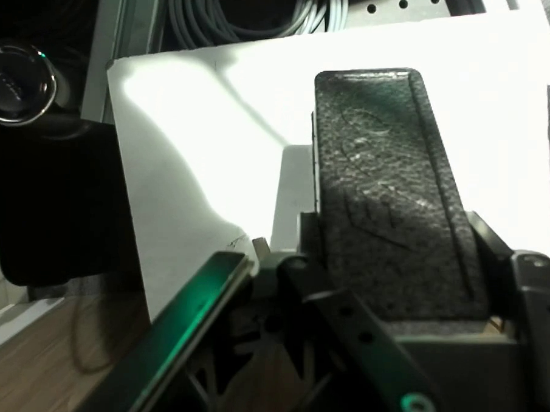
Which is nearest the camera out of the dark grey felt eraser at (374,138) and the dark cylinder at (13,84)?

The dark grey felt eraser

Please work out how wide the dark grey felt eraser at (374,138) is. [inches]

1.9 inches

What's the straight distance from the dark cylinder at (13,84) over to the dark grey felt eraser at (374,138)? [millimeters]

249 millimeters

